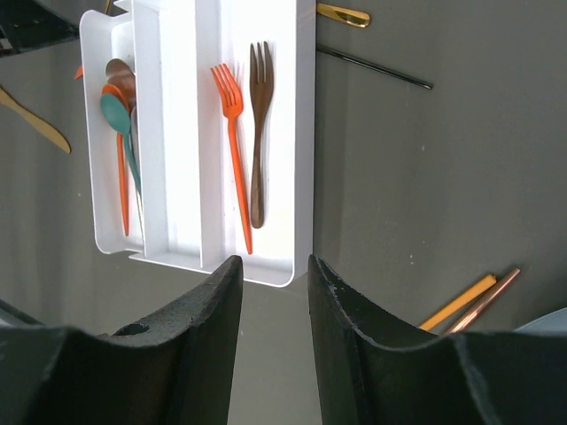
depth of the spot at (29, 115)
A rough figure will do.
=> 52 centimeters
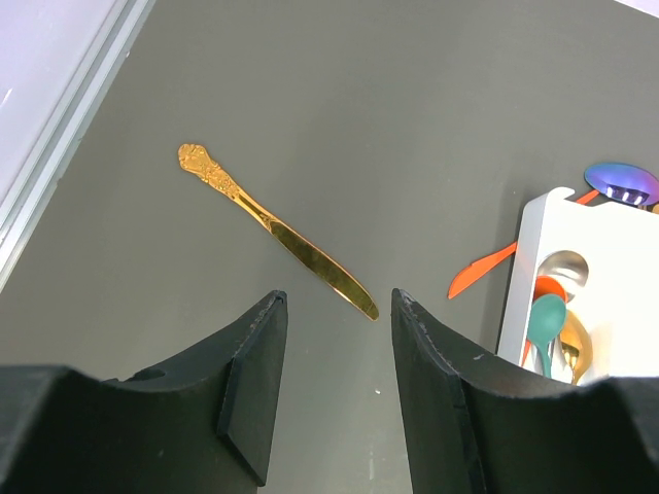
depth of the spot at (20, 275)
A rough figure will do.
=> 32 centimeters
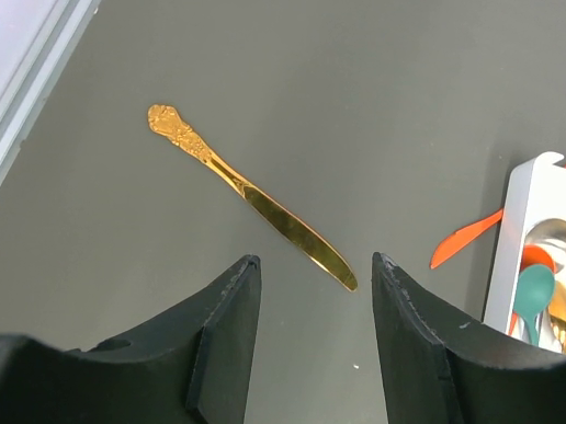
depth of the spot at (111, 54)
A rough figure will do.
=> 38 centimeters
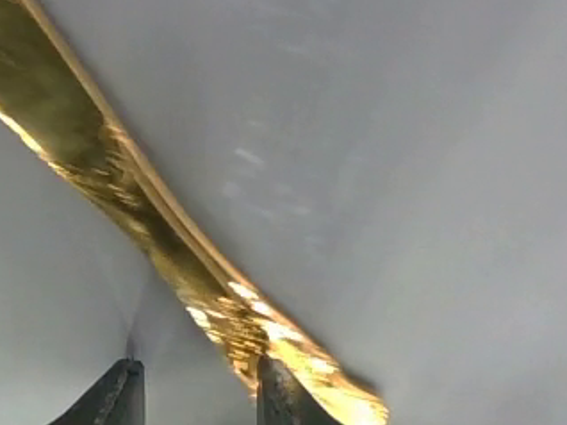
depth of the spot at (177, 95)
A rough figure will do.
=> 12 centimeters
